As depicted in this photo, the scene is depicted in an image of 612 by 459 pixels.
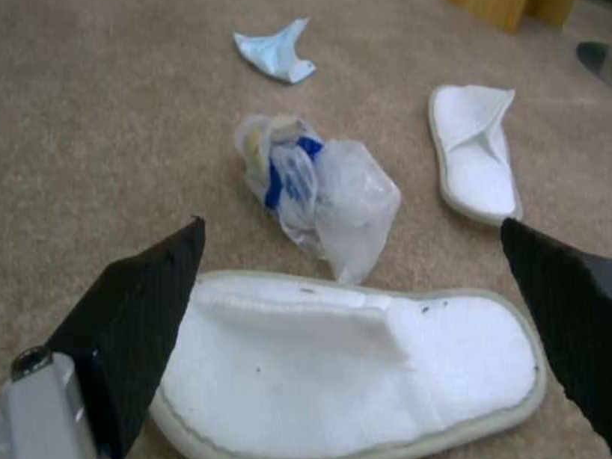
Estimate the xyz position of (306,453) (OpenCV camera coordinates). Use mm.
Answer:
(0, 92, 197)

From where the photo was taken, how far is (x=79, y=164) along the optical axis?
1.081 feet

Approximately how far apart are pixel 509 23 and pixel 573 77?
20.9 cm

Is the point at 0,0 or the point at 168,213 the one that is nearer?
the point at 168,213

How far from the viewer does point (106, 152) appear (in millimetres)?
347

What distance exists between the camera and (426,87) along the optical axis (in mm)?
602

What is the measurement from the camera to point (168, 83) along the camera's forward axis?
0.446m

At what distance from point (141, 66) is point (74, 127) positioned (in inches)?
5.10

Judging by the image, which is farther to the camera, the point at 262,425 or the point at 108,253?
the point at 108,253

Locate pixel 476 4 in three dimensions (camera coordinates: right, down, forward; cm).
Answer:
(48.0, -47.4, 99.1)

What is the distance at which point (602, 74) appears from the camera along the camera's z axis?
0.880m

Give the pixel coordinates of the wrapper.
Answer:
(317,190)

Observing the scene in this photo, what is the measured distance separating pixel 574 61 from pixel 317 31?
0.744 metres

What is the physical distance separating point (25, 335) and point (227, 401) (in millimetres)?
131

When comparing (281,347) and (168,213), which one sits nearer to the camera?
(281,347)

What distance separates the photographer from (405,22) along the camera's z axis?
82.9 cm

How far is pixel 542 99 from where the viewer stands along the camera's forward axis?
0.695m

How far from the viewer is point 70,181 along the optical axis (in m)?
0.315
